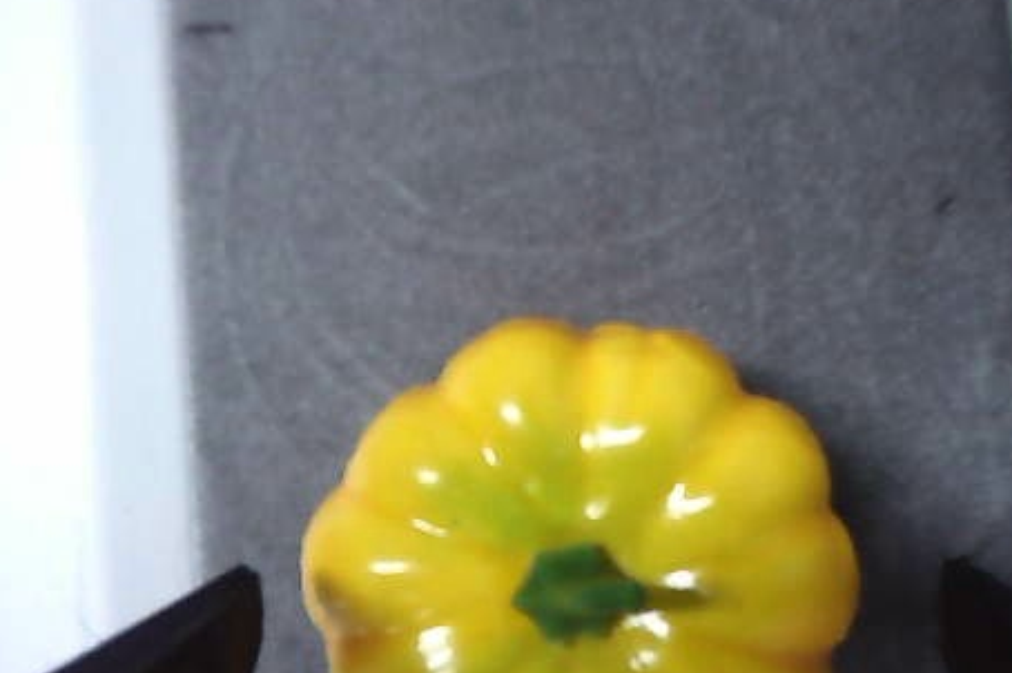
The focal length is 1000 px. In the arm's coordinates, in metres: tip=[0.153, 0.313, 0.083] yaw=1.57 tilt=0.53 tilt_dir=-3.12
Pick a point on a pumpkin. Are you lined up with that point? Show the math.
Pumpkin: pixel (582, 593)
Going straight down, the gripper lands at: (607, 593)
Offset right in the picture ≈ -0.004 m
Offset up in the picture ≈ 0.000 m
Picture right, in the arm's axes = (cos(yaw), sin(yaw)) = (cos(1.57), sin(1.57)) = (0.001, 1.000)
Picture up, in the arm's axes = (-sin(yaw), cos(yaw)) = (-1.000, 0.001)
Move = offset right · picture right + offset up · picture up = -0.004 · (0.001, 1.000) + 0.000 · (-1.000, 0.001) = (0.000, -0.004) m
New position = tip + move = (0.153, 0.313) + (0.000, -0.004) = (0.153, 0.309) m
Distance to move = √(0.000² + (-0.004)²) = 0.004 m
Lined up (within 0.02 m)? 0.004 < 0.02, so yes
